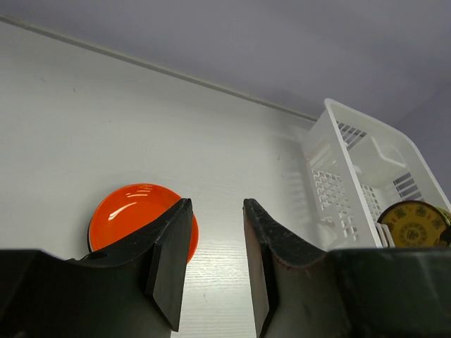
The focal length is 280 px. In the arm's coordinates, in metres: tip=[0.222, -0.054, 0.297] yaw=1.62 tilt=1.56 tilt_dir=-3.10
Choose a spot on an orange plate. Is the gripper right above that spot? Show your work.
Orange plate: at (134, 205)
Spot straight below the gripper: (129, 310)
Error right in the picture ≈ -0.024 m
Error up in the picture ≈ 0.145 m
Picture right, in the arm's axes = (cos(yaw), sin(yaw)) = (cos(1.62), sin(1.62)) = (-0.049, 0.999)
Picture up, in the arm's axes = (-sin(yaw), cos(yaw)) = (-0.999, -0.049)
Move = error right × picture right + error up × picture up = -0.024 × (-0.049, 0.999) + 0.145 × (-0.999, -0.049) = (-0.144, -0.031) m
New position = tip + move = (0.222, -0.054) + (-0.144, -0.031) = (0.078, -0.085) m
Length of the move = √((-0.144)² + (-0.031)²) = 0.147 m
Lined up (within 0.02 m)? 0.147 ≥ 0.02, so no
